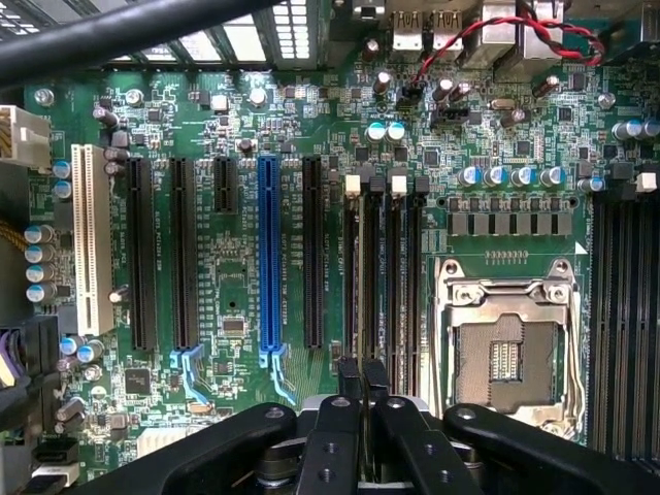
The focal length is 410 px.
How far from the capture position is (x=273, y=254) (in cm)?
19.0

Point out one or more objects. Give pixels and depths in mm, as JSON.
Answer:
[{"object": "empty silver socket", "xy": [506, 357], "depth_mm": 202}]

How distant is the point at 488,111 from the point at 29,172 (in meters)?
0.223

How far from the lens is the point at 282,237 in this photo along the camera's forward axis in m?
0.197

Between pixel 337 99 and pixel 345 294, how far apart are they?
0.310 ft

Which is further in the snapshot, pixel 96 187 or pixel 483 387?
pixel 483 387

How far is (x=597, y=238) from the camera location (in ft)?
0.652

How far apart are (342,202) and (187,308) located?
9.0 centimetres

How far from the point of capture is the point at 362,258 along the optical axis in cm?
19.4

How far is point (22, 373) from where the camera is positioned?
0.510ft

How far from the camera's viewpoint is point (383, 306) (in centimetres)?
19.9

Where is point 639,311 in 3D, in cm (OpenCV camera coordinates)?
(15.5, 3.0, 20.1)

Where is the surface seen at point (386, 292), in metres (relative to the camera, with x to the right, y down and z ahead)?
(0.028, 0.020, 0.199)

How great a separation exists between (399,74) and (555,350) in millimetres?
157

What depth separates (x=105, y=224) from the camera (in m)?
0.188

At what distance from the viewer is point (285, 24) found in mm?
150
